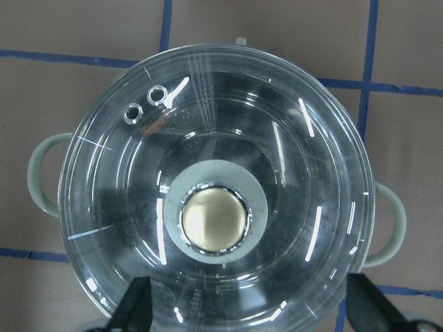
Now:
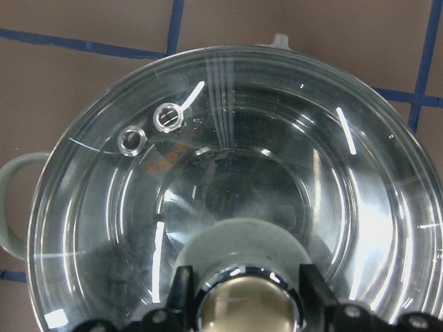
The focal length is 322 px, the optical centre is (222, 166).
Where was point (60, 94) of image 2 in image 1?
[75, 100]
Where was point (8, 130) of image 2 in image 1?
[33, 132]
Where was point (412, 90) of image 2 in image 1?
[361, 78]
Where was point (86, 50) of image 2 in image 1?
[94, 64]
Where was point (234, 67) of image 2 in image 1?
[205, 61]
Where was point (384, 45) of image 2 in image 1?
[334, 45]
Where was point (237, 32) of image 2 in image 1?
[215, 42]
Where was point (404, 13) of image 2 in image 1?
[348, 18]
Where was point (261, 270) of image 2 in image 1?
[222, 184]
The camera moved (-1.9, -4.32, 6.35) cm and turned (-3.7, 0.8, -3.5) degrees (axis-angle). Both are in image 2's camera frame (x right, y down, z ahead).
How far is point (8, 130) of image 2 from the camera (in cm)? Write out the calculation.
Match in image 1: (33, 132)
Lens distortion: small
Corrected for the turn = (33, 132) rotated by (3.7, -0.8, 3.5) degrees = (28, 99)
Parallax in y = 99 - 130 = -31 px
Pixels from centre = 99 - 166 = -67 px
Depth = (focal length · move down - pixels from centre · move ahead) / parallax = (322 · (-4.32) - (-67) · 6.35) / (-31) = (-1391.04 - (-425.45)) / (-31) = -965.59 / (-31) = 31.1 cm
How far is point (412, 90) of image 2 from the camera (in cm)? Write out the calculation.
Match in image 1: (361, 78)
Lens distortion: small
Corrected for the turn = (361, 78) rotated by (3.7, -0.8, 3.5) degrees = (364, 65)
Parallax in x = 364 - 412 = -48 px
Pixels from centre = 364 - 222 = 142 px
Depth = (focal length · move right - pixels from centre · move ahead) / parallax = (322 · (-1.9) - 142 · 6.35) / (-48) = (-611.8 - 901.7) / (-48) = -1513.5 / (-48) = 31.5 cm
